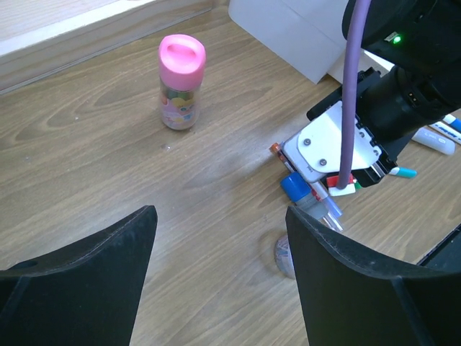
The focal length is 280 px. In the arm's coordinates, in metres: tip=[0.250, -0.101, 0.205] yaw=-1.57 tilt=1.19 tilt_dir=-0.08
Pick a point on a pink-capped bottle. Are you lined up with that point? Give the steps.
Pink-capped bottle: pixel (181, 52)
Where the gripper would land if lowered vertically: (193, 242)
Gap right in the picture ≈ -0.026 m
Gap up in the picture ≈ 0.149 m
Picture right, in the arm's axes = (cos(yaw), sin(yaw)) = (cos(-1.57), sin(-1.57)) = (0.001, -1.000)
Picture up, in the arm's axes = (-sin(yaw), cos(yaw)) = (1.000, 0.001)
Move = gap right · picture right + gap up · picture up = -0.026 · (0.001, -1.000) + 0.149 · (1.000, 0.001) = (0.149, 0.026) m
Goal = tip + move = (0.250, -0.101) + (0.149, 0.026) = (0.399, -0.075) m
Distance to move = √(0.149² + 0.026²) = 0.151 m
Lined up (within 0.02 m)? 0.151 ≥ 0.02, so no
